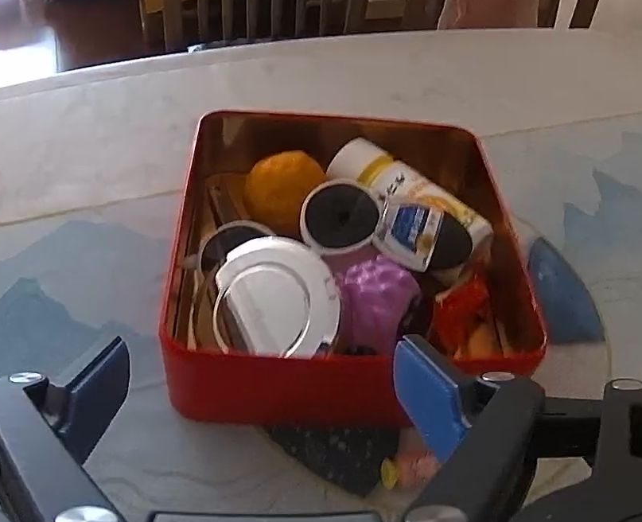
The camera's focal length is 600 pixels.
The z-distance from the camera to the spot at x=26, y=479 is 6.6 cm.
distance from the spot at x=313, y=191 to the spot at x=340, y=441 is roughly 13.3 cm
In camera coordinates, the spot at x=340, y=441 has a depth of 28.5 cm.
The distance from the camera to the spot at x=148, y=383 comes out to 29.2 cm.
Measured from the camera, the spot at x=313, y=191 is 32.4 cm away.
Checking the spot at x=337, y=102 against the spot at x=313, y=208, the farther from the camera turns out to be the spot at x=337, y=102.
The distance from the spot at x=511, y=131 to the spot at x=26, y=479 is 48.4 cm.
